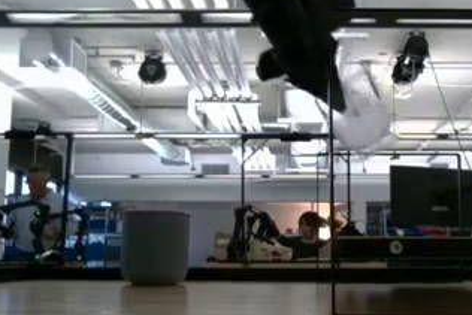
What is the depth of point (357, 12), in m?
0.481
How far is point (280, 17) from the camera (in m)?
0.526
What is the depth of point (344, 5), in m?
0.476
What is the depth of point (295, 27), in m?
0.529
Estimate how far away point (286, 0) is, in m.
0.524
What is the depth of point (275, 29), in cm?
53.3
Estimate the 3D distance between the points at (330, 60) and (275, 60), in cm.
8.7
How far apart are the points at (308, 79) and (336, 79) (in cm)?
3.5
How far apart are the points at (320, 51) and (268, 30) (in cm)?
6.4
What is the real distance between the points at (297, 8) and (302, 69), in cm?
6.6
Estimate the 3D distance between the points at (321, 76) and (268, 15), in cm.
8.8
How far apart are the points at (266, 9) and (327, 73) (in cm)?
9.6
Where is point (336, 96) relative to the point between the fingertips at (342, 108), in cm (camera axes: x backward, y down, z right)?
1.2, -1.1, -0.8
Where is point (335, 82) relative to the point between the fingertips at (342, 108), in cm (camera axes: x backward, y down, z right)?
1.7, -2.6, -1.0
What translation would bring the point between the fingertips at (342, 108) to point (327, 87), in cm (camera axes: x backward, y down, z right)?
2.1, -2.0, -1.9
